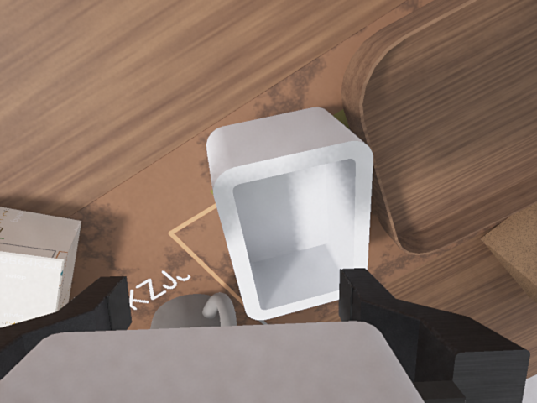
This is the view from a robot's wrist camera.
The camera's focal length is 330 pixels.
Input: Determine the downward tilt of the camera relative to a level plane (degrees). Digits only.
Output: 55
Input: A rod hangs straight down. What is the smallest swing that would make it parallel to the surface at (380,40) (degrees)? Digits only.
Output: 0
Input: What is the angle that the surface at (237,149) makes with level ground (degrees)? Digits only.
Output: 90
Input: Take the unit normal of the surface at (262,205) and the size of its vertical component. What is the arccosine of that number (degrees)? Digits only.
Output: 0
